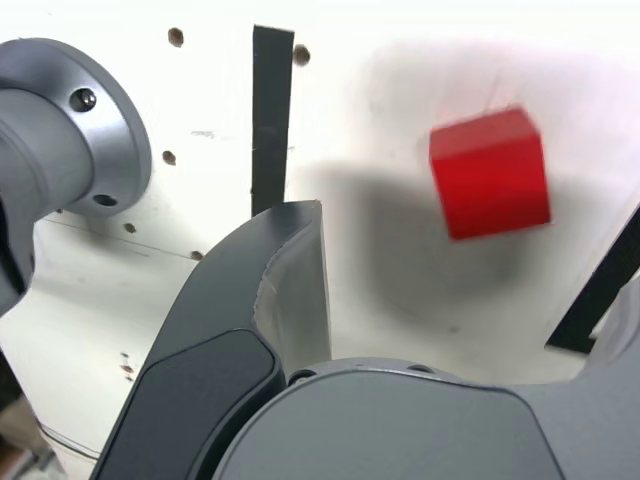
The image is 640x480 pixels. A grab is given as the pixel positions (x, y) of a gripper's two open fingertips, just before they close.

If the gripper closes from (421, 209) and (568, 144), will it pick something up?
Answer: Yes

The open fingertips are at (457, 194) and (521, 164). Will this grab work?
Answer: No

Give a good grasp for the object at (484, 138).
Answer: [[415, 181], [560, 144]]

